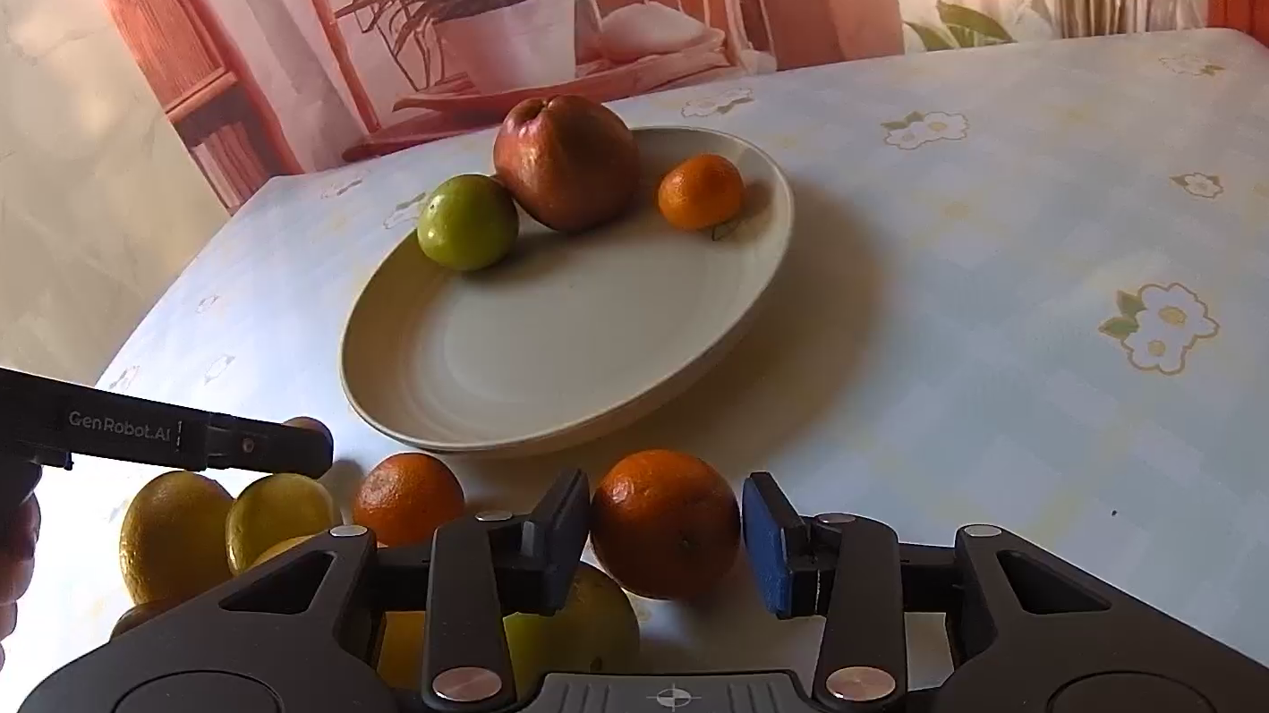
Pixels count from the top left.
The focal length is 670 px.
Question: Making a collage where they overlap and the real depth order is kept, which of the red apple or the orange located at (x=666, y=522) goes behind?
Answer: the red apple

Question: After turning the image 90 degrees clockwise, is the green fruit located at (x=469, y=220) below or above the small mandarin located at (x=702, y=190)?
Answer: above

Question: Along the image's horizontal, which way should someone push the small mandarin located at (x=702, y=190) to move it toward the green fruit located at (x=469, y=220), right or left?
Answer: left

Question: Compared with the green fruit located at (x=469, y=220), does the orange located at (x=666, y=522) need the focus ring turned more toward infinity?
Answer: no

